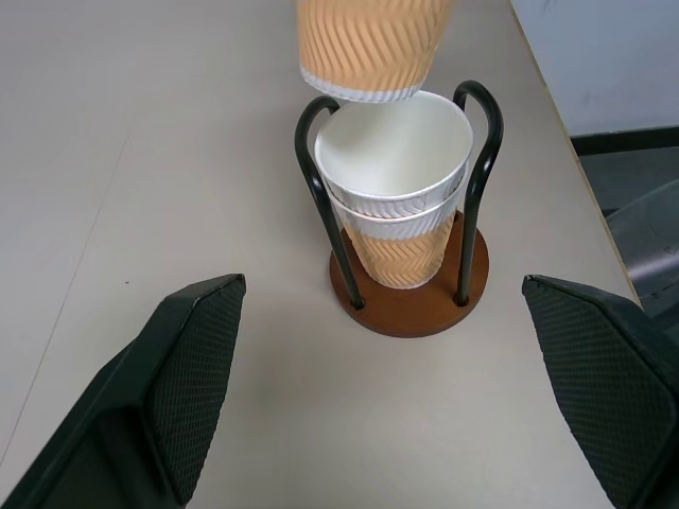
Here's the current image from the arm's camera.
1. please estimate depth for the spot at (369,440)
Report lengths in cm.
It's roughly 23.9 centimeters from the lens.
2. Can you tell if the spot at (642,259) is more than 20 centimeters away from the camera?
yes
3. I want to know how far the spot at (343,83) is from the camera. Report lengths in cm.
It's about 14.9 centimeters away.
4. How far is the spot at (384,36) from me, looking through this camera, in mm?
About 133 millimeters.
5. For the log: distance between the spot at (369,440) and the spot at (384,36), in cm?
About 20.6 centimeters.
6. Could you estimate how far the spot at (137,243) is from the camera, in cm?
That's 34.2 centimeters.
